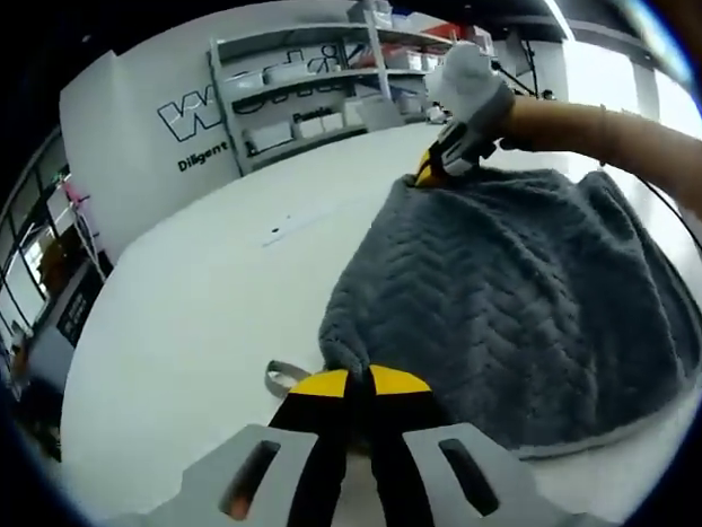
Question: From where this photo was taken, how far away is the white table located at column 205, row 322 (millimetres)? Just the number.
Answer: 184

Question: From where this photo was taken, how far away is the grey herringbone-textured towel located at column 511, row 275 (millimetres)? Just the number.
Answer: 126

Question: From where this photo was taken, how far away is the spot at column 458, row 122 (millimetres)? Just the number.
Answer: 228

Question: From where this photo was taken, how far away is the spot at column 537, row 403 (millimetres)? Just the number.
Answer: 66

Question: From where this photo was taken, how far away is the spot at column 370, row 337 (millimetres)? Just the number.
Answer: 125

Question: From where this photo was taken, how far away is the spot at column 183, row 100 (millimetres)? Just the number.
Answer: 1469

Question: Along the viewing direction, how far away is the spot at column 527, row 402 (millimetres)? Just the number.
Answer: 68

Question: Say the depth of the spot at column 172, row 168. Answer in millimetres. Just the number.
Answer: 1698

